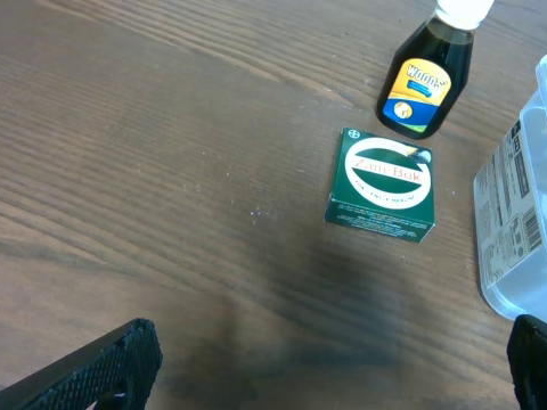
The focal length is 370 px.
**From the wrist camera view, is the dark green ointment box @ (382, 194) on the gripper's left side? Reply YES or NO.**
NO

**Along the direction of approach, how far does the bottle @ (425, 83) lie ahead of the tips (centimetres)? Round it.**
about 19 centimetres

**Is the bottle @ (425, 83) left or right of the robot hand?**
right

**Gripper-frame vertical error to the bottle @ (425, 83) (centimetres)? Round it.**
4 centimetres up

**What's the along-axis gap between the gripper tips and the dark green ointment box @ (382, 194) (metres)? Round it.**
about 0.13 metres

